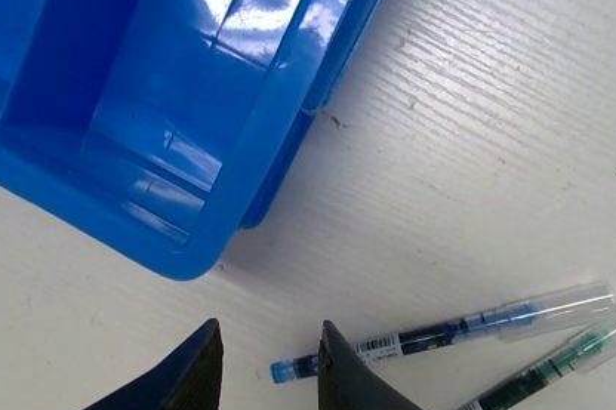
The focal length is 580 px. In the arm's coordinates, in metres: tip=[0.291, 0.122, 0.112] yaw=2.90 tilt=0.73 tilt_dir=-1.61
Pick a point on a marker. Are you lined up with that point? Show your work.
Marker: pixel (578, 305)
Spot straight below the gripper: (321, 268)
Offset right in the image ≈ 0.104 m
Offset up in the image ≈ -0.011 m
Image right, in the arm's axes = (cos(yaw), sin(yaw)) = (cos(2.90), sin(2.90)) = (-0.971, 0.239)
Image up, in the arm's axes = (-sin(yaw), cos(yaw)) = (-0.239, -0.971)
Move = offset right × image right + offset up × image up = 0.104 × (-0.971, 0.239) + (-0.011) × (-0.239, -0.971) = (-0.098, 0.036) m
New position = tip + move = (0.291, 0.122) + (-0.098, 0.036) = (0.193, 0.158) m
Length of the move = √((-0.098)² + 0.036²) = 0.104 m
Lined up (within 0.02 m)? 0.104 ≥ 0.02, so no
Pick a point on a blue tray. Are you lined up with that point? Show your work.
Blue tray: pixel (131, 64)
Spot straight below the gripper: (321, 268)
Offset right in the image ≈ -0.080 m
Offset up in the image ≈ 0.084 m
Image right, in the arm's axes = (cos(yaw), sin(yaw)) = (cos(2.90), sin(2.90)) = (-0.971, 0.239)
Image up, in the arm's axes = (-sin(yaw), cos(yaw)) = (-0.239, -0.971)
Move = offset right × image right + offset up × image up = -0.080 × (-0.971, 0.239) + 0.084 × (-0.239, -0.971) = (0.058, -0.101) m
New position = tip + move = (0.291, 0.122) + (0.058, -0.101) = (0.349, 0.021) m
Length of the move = √(0.058² + (-0.101)²) = 0.116 m
Lined up (within 0.02 m)? 0.116 ≥ 0.02, so no
